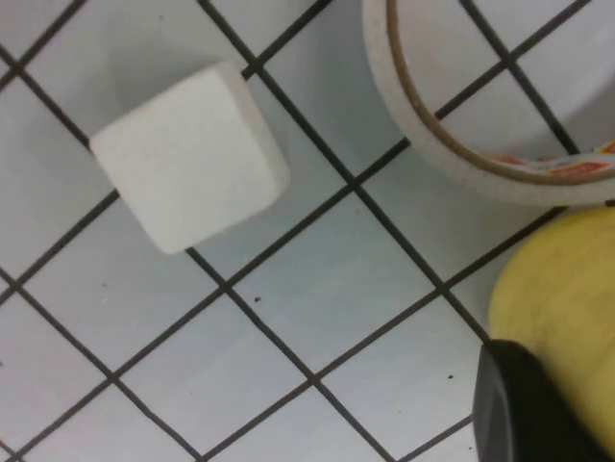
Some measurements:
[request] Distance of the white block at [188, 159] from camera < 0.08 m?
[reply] No
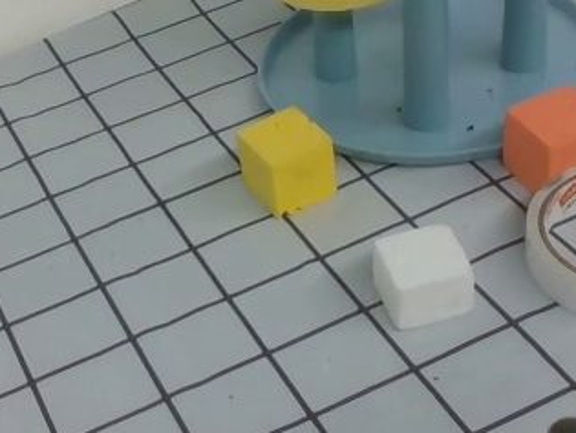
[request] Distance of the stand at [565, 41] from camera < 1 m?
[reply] Yes
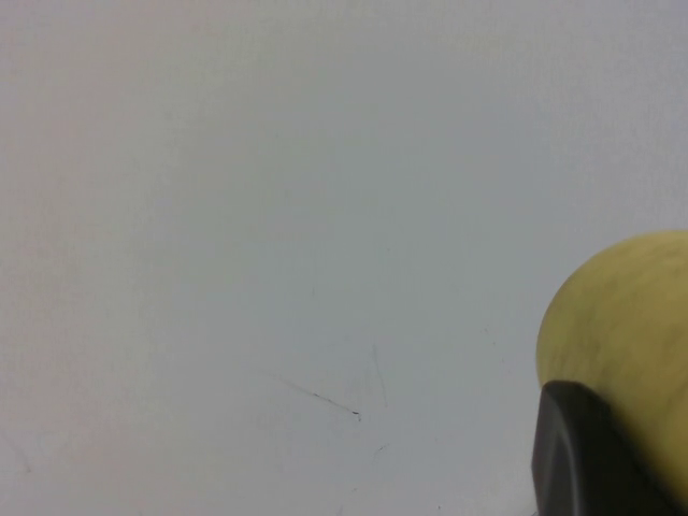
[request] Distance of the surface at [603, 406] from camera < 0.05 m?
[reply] No
